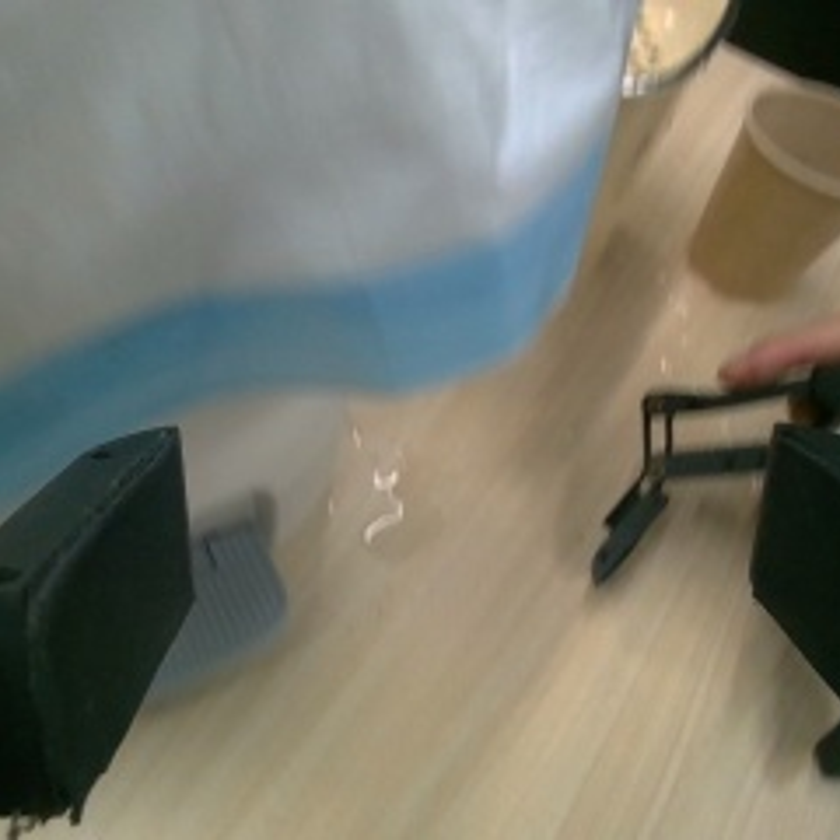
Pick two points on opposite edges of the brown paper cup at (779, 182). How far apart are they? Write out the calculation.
Actual span: about 6.2 cm
Edge pixels: (735, 138), (834, 237)
Span in the image = sqrt((834 - 735)^2 + (237 - 138)^2) = 140 px
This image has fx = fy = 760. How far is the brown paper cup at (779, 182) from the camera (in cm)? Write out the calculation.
Depth = focal length * actual span / span in the image = 760 * 6.2 / 140 = 33.7 cm
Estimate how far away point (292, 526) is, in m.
0.270
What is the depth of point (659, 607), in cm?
28.5
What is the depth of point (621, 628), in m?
0.278
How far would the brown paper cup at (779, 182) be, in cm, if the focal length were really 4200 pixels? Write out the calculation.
Depth = focal length * actual span / span in the image = 4200 * 6.2 / 140 = 186.0 cm
